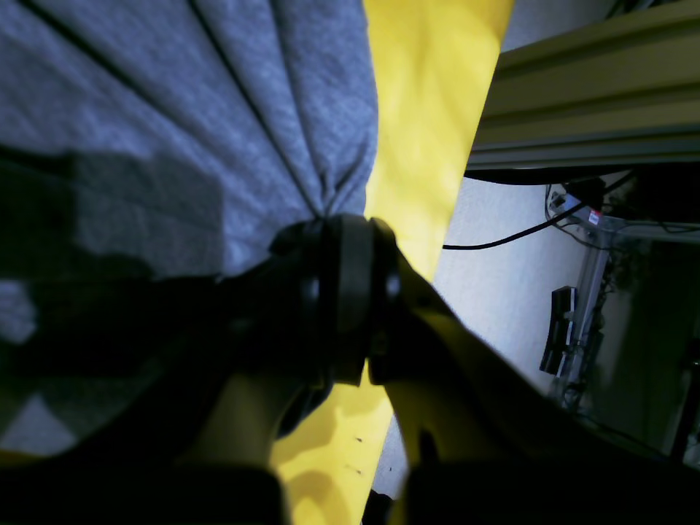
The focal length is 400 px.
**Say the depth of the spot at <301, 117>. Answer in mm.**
Around 113 mm

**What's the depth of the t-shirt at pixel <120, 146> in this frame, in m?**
Around 0.093 m

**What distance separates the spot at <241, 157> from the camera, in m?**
Around 0.107 m

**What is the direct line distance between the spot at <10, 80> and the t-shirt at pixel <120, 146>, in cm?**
Around 2.3 cm

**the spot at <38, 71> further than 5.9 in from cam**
No

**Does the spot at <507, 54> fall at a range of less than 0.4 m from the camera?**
Yes

